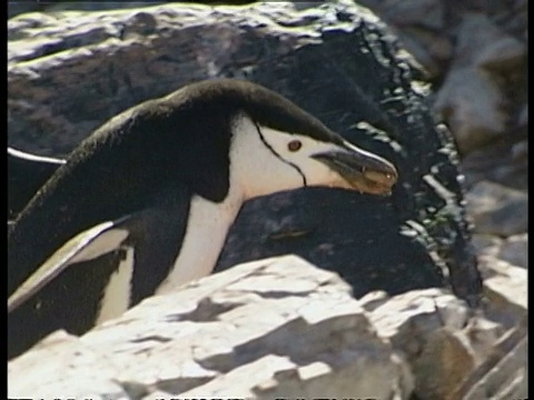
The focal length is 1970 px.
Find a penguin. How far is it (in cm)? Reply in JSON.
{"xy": [165, 199], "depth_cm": 146.2}
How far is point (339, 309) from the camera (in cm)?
144.2
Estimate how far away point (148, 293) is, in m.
1.464
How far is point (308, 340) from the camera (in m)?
1.420
